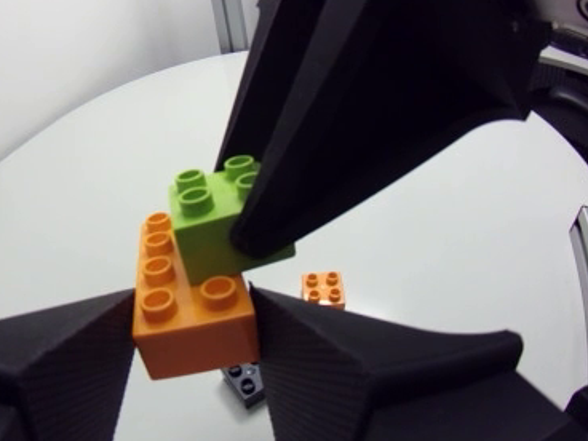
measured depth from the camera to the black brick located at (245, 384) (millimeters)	221
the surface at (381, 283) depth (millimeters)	301
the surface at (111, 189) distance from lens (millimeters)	410
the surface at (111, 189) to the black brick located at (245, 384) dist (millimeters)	312
